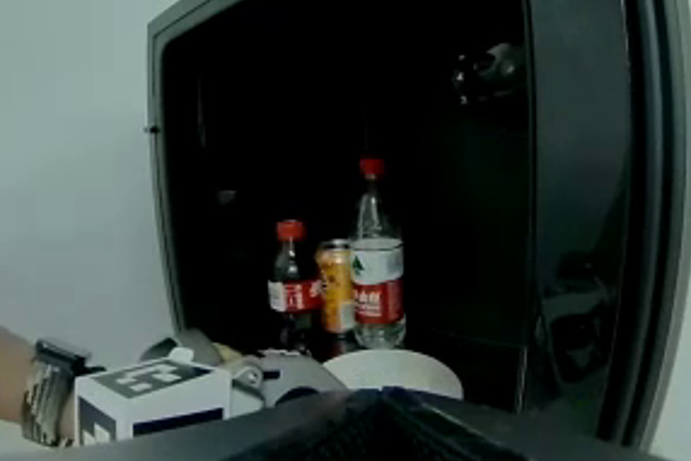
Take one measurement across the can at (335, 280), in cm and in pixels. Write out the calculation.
True size ≈ 11.2 cm
Edge pixels: (333, 240), (338, 334)
Size in pixels = √((338 - 333)² + (334 - 240)²) = 94 px
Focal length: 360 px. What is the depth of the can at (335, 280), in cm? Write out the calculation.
Distance = focal length × true size / size in pixels = 360 × 11.2 / 94 = 42.9 cm
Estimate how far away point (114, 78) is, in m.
0.49
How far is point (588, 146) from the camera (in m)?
0.10
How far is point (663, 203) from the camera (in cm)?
8.9
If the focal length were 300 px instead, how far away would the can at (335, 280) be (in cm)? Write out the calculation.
Distance = focal length × true size / size in pixels = 300 × 11.2 / 94 = 35.7 cm
